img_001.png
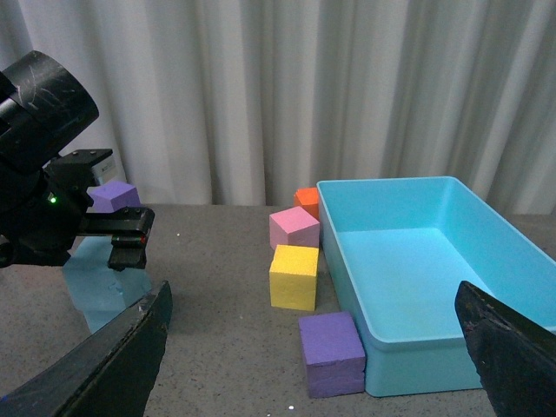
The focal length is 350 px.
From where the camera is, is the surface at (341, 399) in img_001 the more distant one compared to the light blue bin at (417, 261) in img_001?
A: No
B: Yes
A
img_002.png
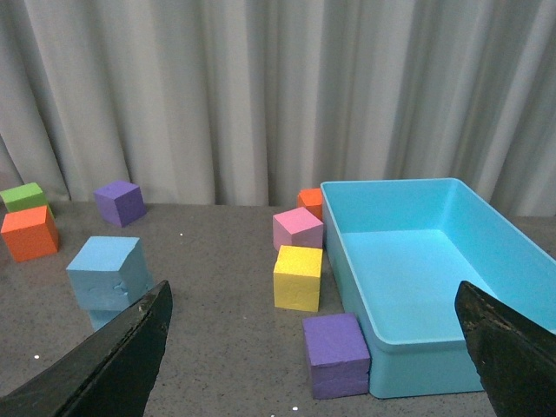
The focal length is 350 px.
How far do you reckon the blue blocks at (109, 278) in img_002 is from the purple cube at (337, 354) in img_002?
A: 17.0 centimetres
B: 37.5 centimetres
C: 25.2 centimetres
C
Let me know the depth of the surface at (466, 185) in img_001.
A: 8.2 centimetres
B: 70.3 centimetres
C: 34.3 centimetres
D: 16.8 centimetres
B
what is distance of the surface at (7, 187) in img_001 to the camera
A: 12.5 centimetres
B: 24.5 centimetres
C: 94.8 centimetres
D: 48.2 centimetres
B
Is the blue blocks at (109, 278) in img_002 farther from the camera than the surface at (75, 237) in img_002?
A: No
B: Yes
A
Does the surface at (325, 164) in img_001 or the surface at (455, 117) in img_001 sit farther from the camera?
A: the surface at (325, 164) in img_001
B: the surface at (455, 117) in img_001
A
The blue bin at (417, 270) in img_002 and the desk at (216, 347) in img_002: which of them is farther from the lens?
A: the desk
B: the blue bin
B
